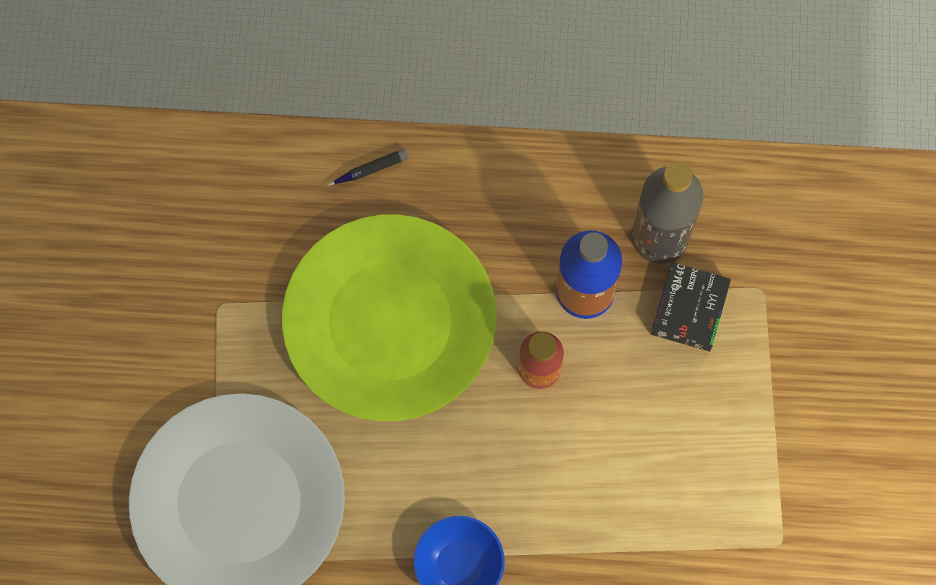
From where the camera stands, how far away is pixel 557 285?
212.1 cm

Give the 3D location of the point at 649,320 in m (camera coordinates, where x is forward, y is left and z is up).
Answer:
(2.144, -0.209, -0.032)

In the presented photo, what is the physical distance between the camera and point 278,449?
210.1cm

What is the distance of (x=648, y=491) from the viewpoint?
2090mm

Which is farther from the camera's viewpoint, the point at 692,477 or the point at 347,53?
the point at 347,53

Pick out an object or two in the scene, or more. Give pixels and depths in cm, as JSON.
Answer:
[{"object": "bottle", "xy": [589, 274], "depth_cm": 201.6}, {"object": "bowl", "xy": [459, 553], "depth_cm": 206.8}]

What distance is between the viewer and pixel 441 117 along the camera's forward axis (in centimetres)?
314.5

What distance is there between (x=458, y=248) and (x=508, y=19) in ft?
3.707

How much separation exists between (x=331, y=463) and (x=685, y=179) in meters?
0.505

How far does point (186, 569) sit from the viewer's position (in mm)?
2057

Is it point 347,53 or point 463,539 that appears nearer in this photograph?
point 463,539

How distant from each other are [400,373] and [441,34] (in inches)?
46.80

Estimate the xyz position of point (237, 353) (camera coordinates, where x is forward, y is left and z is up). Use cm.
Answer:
(213.8, 26.5, -7.0)

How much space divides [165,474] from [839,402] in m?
0.766

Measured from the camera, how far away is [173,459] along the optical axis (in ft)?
6.870

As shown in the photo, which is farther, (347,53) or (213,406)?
(347,53)

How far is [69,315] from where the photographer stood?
2154 millimetres

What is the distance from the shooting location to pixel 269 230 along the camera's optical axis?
218.0 centimetres
